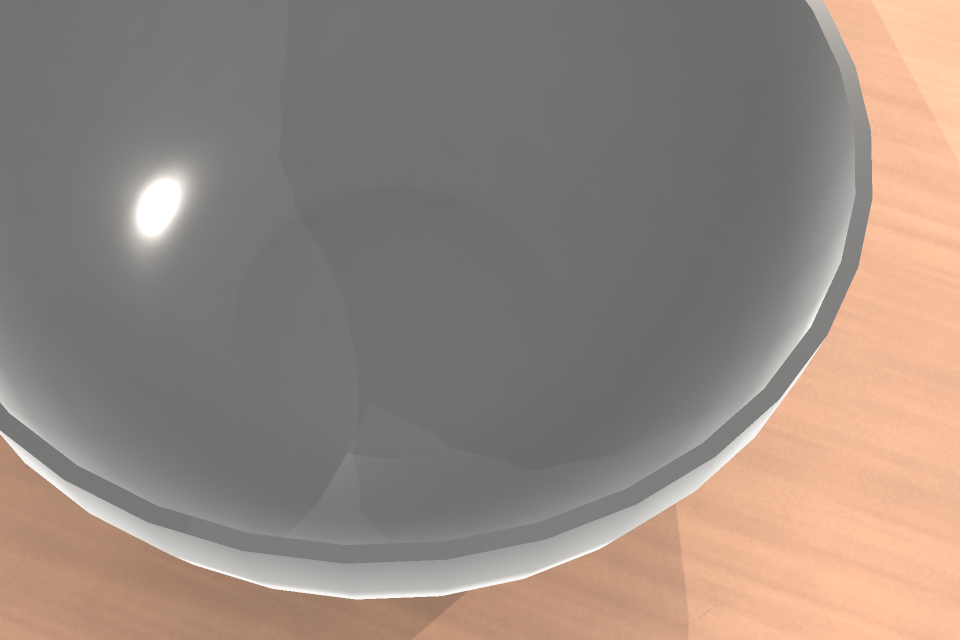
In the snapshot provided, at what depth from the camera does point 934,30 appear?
382 millimetres

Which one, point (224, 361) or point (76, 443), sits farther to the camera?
point (224, 361)

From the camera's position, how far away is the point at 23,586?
0.297 m

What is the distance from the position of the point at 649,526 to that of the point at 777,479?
0.030m

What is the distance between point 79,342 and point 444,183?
9.3cm

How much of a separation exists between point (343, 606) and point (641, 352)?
8.1 centimetres

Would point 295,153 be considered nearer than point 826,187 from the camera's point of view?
No

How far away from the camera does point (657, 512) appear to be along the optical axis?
244 millimetres

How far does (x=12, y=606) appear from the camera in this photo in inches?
11.60

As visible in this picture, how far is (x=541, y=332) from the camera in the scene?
0.327 m

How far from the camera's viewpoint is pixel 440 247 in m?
0.338

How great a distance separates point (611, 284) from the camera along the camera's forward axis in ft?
1.081

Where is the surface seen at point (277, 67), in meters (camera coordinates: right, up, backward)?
(-0.047, 0.058, -0.344)

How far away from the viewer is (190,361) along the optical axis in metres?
0.317

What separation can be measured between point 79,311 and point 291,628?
78mm

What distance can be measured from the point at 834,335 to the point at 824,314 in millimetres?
87

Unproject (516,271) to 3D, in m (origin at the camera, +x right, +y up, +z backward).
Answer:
(0.008, 0.011, -0.335)

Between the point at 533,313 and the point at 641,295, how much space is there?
24 millimetres

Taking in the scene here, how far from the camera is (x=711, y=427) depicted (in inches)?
10.84

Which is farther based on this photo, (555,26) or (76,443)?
(555,26)

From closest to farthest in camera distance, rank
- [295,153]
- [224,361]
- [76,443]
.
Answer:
[76,443] → [224,361] → [295,153]

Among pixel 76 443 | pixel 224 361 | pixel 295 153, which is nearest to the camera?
pixel 76 443

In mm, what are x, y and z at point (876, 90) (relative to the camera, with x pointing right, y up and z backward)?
(98, 57, -371)
